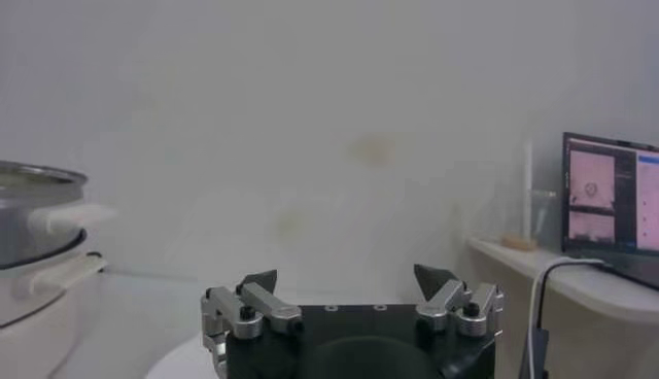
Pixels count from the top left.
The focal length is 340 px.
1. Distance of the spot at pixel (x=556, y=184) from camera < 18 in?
no
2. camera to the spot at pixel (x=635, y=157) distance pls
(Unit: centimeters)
approx. 71.6 cm
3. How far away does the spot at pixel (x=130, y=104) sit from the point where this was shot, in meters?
approx. 0.655 m
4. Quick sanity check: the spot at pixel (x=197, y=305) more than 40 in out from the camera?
no
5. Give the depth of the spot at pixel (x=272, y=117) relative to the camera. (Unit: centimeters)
approx. 66.7 cm
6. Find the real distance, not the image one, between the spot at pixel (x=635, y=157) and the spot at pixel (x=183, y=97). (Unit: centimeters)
approx. 94.2 cm
